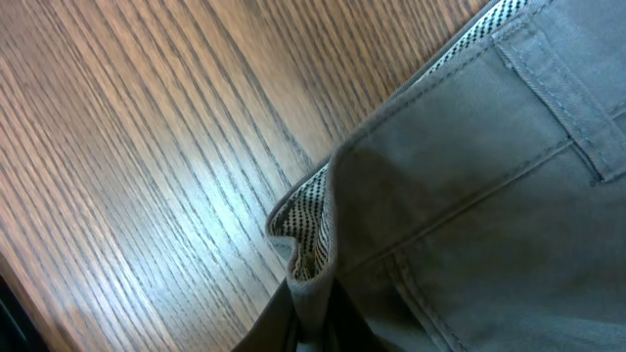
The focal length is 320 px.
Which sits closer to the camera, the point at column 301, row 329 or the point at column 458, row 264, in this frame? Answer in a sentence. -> Of the point at column 301, row 329 and the point at column 458, row 264, the camera is closer to the point at column 301, row 329.
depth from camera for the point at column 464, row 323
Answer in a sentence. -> The camera sees the point at column 464, row 323 at a depth of 12.7 cm.
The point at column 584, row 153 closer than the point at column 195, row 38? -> Yes.
